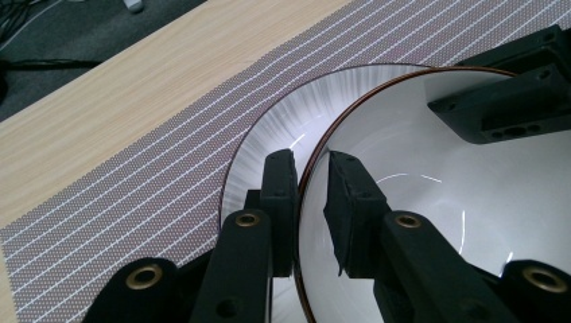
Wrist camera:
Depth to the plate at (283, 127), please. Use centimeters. Approx. 18.5 cm.
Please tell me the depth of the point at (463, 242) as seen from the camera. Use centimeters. Approx. 14.7 cm.
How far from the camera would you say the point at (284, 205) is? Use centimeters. Approx. 7.4 cm.
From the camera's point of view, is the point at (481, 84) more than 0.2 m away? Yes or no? No.
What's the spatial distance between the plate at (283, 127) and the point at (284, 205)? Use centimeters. Approx. 11.6 cm.
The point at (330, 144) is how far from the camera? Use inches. Approx. 3.9 in.
